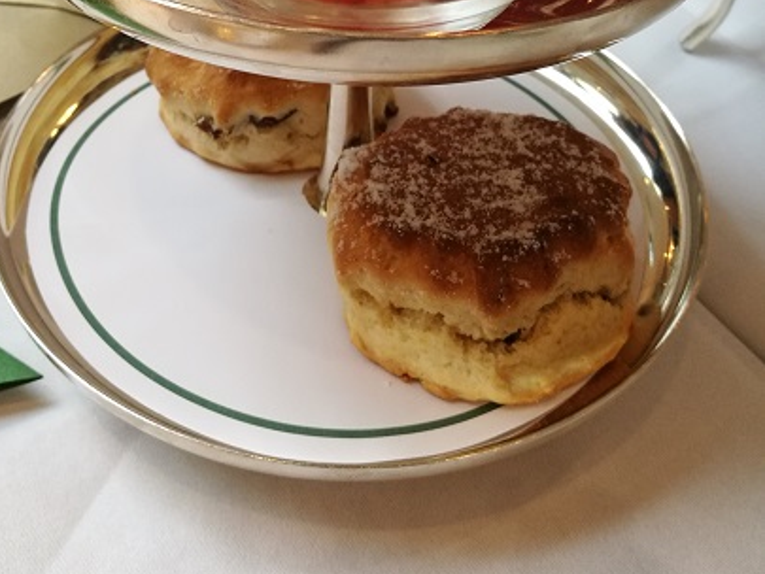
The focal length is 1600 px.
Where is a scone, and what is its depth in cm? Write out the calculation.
Position in the image: (482, 253)
Edge pixels: (331, 193), (629, 310)
Span in the image = √((629 - 331)² + (310 - 193)²) = 320 px
True span ≈ 7.3 cm
Distance = focal length · true span / span in the image = 1600 · 7.3 / 320 = 36.5 cm
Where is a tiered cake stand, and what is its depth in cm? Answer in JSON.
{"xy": [250, 248], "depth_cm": 40.8}
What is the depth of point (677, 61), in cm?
50.4
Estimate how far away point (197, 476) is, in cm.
36.0
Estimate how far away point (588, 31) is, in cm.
31.8
